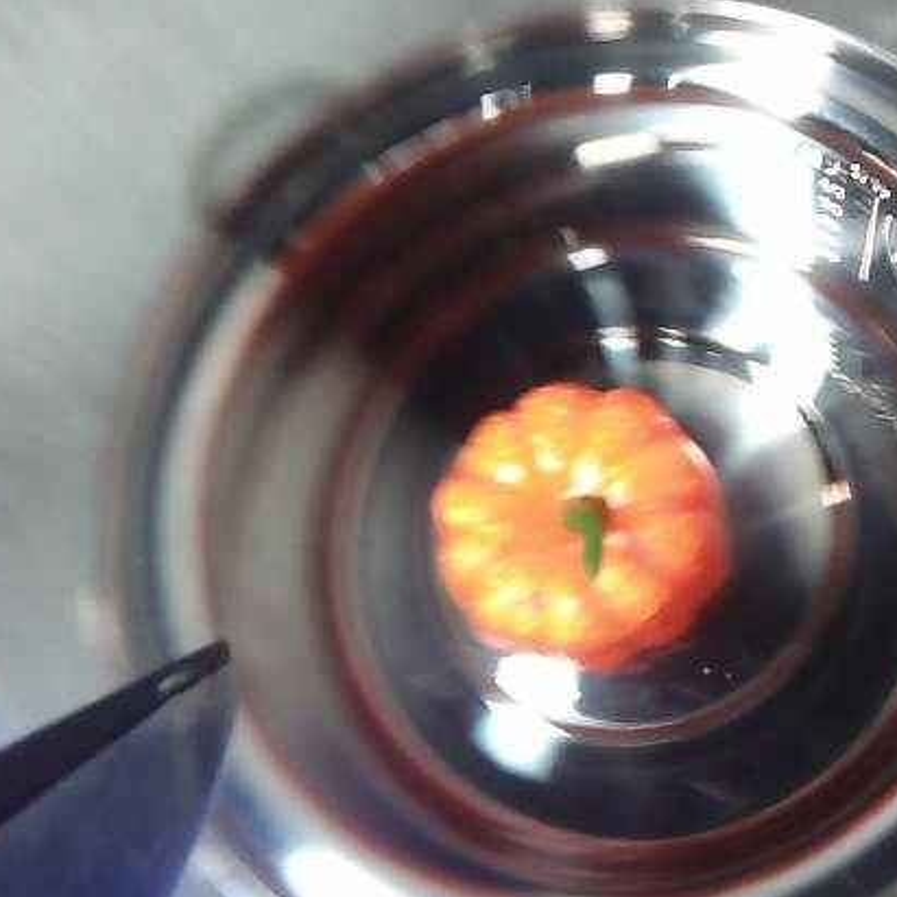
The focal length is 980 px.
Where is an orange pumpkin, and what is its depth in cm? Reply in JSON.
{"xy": [579, 503], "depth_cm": 24.5}
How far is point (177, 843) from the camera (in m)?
0.103
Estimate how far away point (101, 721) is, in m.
0.100
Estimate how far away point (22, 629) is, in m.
0.391
